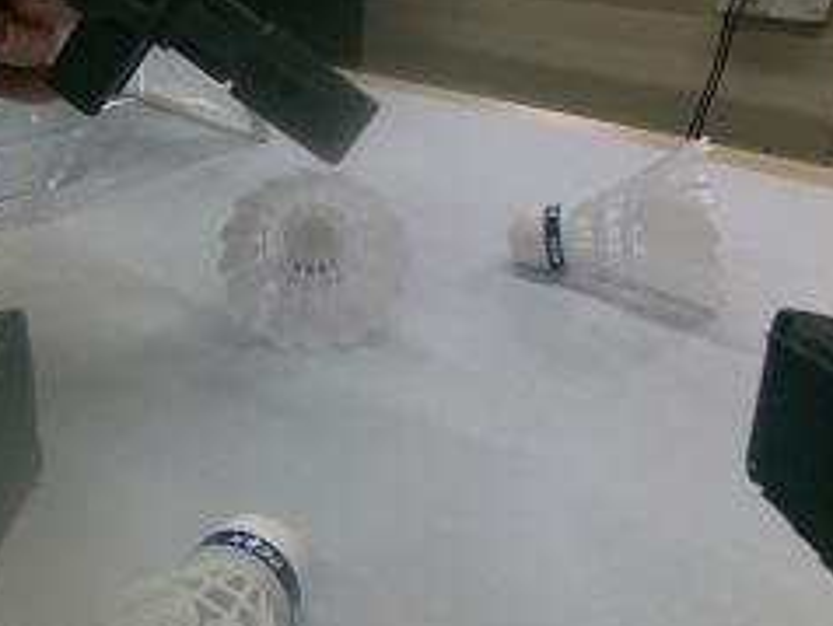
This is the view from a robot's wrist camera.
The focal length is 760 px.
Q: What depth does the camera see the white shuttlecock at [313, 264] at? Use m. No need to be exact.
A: 0.27
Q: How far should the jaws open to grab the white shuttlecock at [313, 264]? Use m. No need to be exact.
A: 0.07
